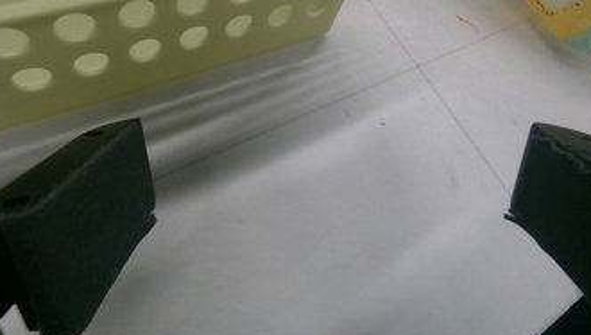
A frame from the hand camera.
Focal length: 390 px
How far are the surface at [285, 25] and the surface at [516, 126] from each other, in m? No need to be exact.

roughly 0.11 meters

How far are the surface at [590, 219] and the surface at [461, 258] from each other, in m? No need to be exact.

roughly 0.07 meters

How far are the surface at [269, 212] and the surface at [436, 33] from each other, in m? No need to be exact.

roughly 0.12 meters

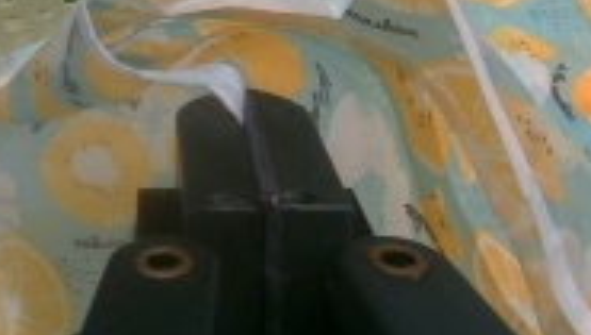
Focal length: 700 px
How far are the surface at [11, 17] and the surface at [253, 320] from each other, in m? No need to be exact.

roughly 0.27 meters

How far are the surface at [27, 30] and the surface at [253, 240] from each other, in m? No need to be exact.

roughly 0.27 meters

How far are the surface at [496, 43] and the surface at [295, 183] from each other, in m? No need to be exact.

roughly 0.29 meters

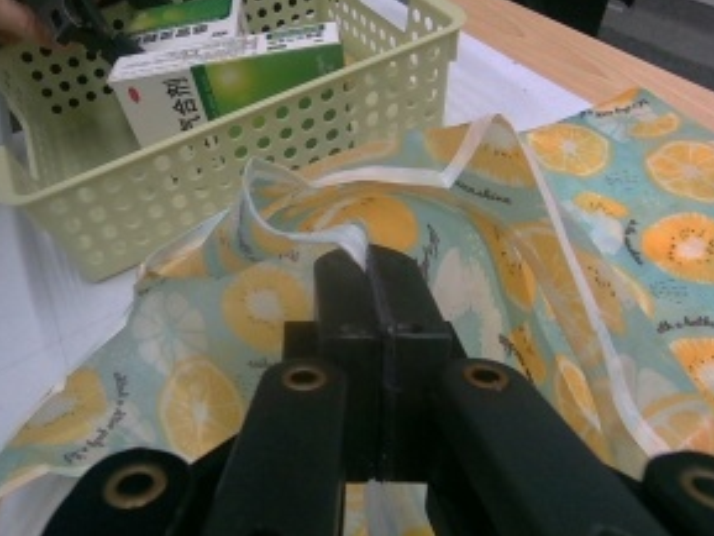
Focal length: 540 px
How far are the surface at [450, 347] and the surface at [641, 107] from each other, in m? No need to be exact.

roughly 0.37 meters

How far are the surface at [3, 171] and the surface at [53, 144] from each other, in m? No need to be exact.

roughly 0.16 meters

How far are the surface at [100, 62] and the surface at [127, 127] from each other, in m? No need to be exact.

roughly 0.06 meters

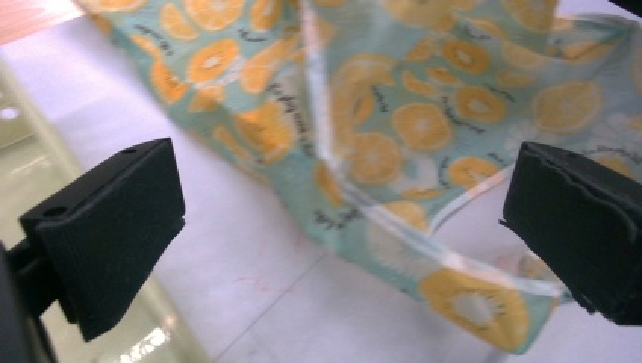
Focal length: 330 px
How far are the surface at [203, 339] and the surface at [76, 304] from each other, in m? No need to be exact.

roughly 0.14 meters

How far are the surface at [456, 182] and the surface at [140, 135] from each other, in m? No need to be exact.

roughly 0.24 meters

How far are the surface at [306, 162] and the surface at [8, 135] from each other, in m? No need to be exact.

roughly 0.21 meters

